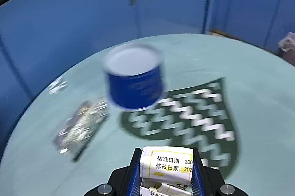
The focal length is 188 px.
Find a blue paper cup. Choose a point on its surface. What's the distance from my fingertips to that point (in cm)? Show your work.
Where the fingertips would meet: at (165, 159), depth ≈ 13.1 cm
Blue paper cup: at (135, 78), depth ≈ 20.2 cm
Ahead = object depth - fingertip depth = 20.2 - 13.1 = 7.1 cm
Right of the fingertips ≈ -3.4 cm
Down from the fingertips ≈ -7.0 cm
Straight-line distance = √(ahead² + right² + down²) = √(7.1² + (-3.4)² + (-7.0)²) = 10.5 cm
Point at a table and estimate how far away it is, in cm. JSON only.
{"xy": [273, 98], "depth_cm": 25.2}
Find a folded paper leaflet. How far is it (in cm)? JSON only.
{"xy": [167, 166], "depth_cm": 9.8}
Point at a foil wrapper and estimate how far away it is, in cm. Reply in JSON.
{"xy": [82, 125], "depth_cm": 18.4}
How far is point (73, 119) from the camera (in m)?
0.20
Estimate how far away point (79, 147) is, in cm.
18.6
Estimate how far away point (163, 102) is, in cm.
24.2
